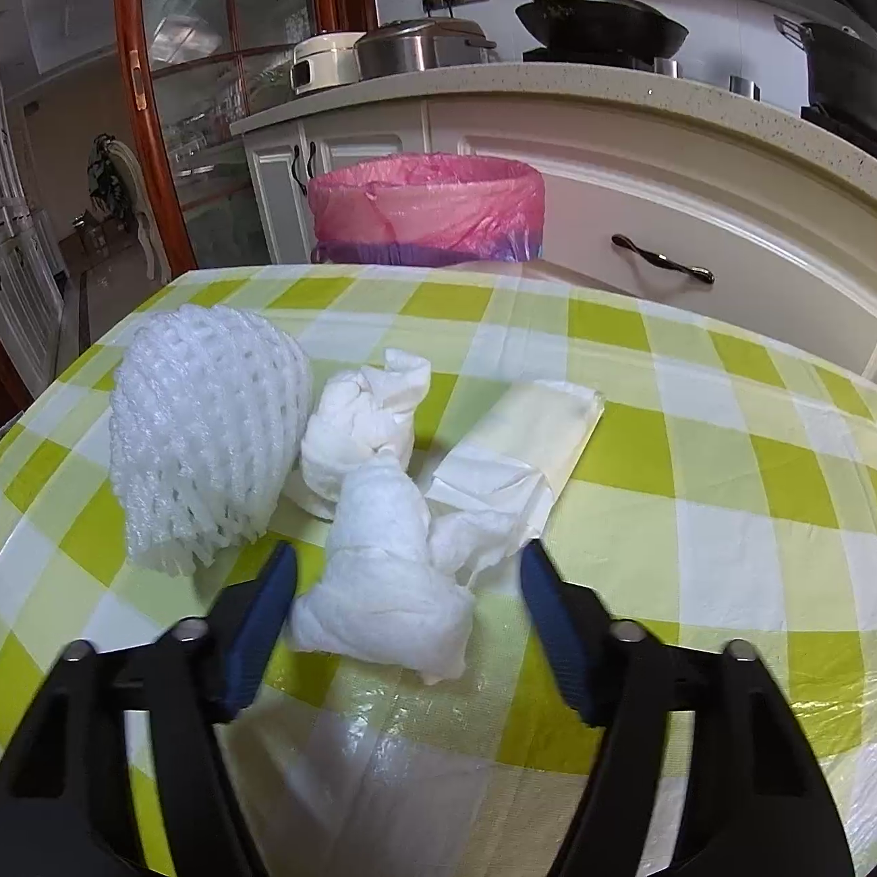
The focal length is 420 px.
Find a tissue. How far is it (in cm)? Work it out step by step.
Position in the image: (365, 409)
Opposite edges: (311, 416), (411, 451)
Size in the image = sqrt((411 - 311)^2 + (451 - 416)^2) = 106 px
True size: about 3.8 cm
Distance = focal length * true size / size in the image = 420 * 3.8 / 106 = 15.1 cm
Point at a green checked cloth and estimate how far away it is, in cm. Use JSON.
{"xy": [751, 491], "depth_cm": 14.7}
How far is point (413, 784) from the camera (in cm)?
9.3
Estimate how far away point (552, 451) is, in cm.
14.8
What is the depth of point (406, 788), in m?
0.092
